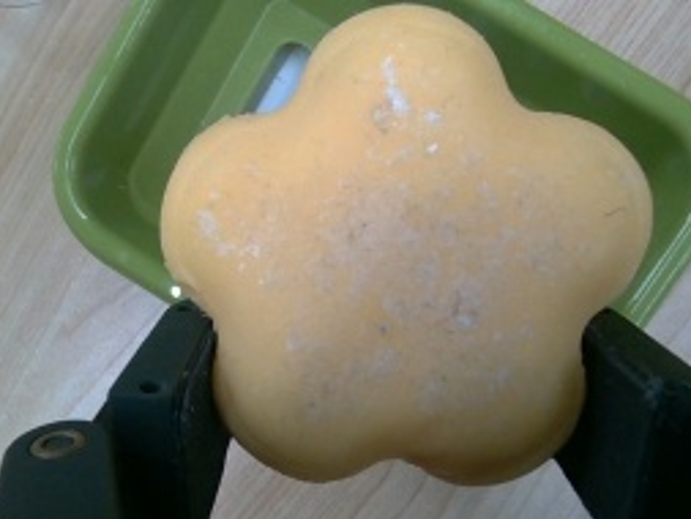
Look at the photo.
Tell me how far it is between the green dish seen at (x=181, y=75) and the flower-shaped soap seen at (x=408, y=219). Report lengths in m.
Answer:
0.098 meters
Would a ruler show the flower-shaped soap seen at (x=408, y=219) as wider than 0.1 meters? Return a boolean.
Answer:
False
